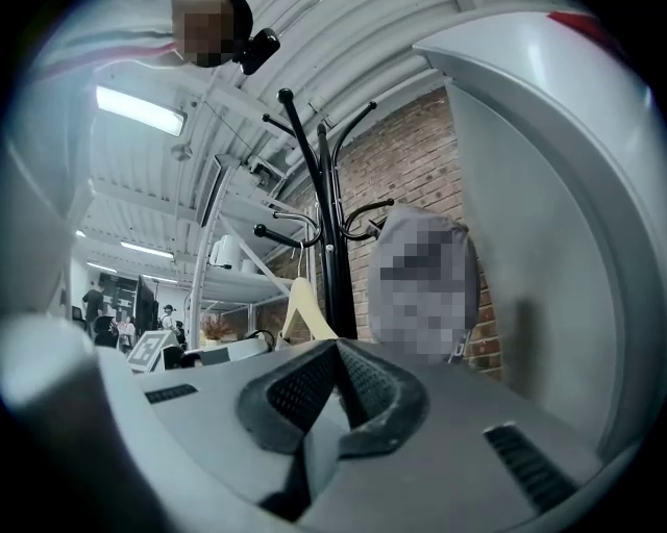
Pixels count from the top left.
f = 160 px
Comparing point x=436, y=280 and point x=255, y=208, the smaller distance from the camera belongs to point x=436, y=280.
The distance between the camera and point x=423, y=253 comes out to 0.14 m.
The depth of point x=264, y=158 is 1.20 m.
